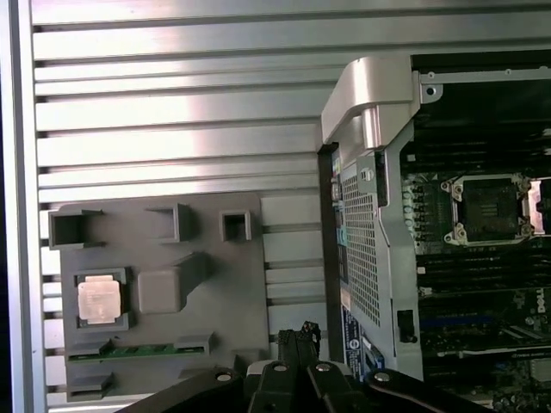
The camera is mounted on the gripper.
Q: distance camera the case wall at <370, 113>
A. 3 inches
B. 9 inches
C. 5 inches
D. 2 inches
A: B. 9 inches
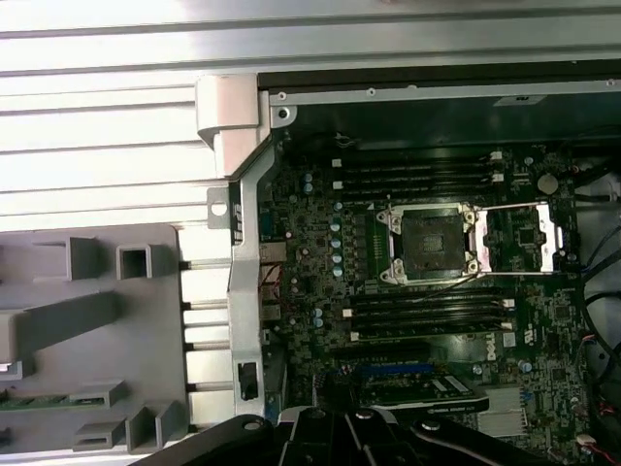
Q: distance camera the memory stick at <39, 400>
A. 14 inches
B. 30 inches
A: A. 14 inches
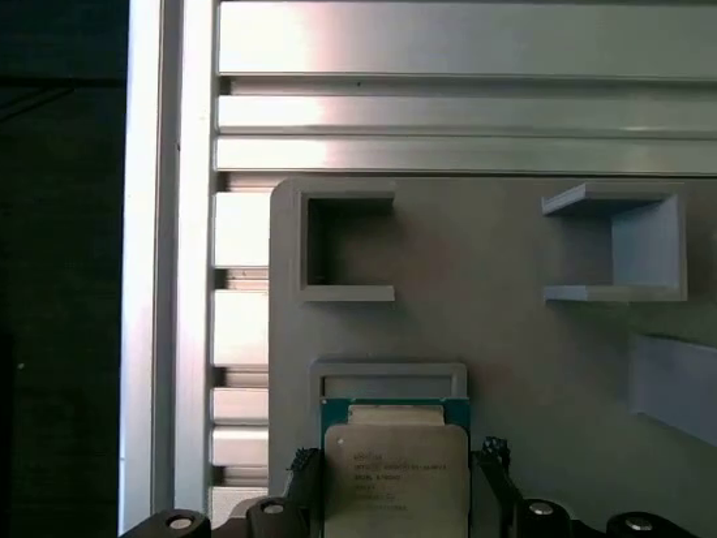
Q: distance camera the point at <98, 298>
A. 87 inches
B. 20 inches
C. 10 inches
D. 42 inches
A: D. 42 inches
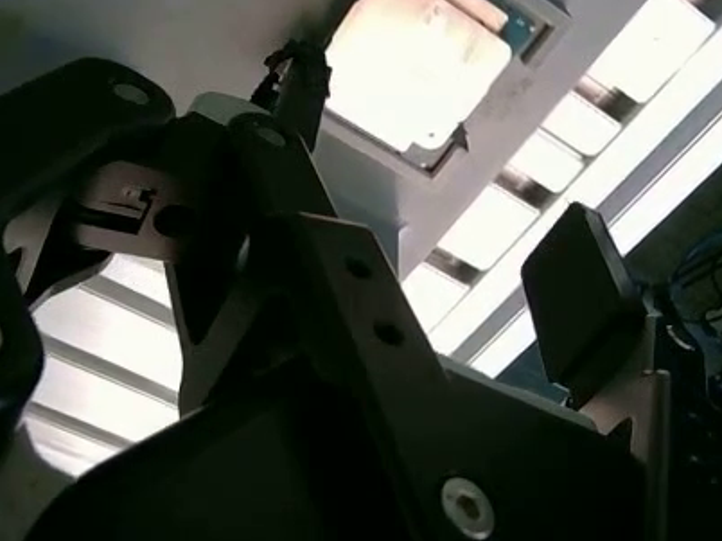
Q: distance camera the point at <669, 522>
A. 3 inches
B. 10 inches
C. 17 inches
D. 5 inches
A: A. 3 inches
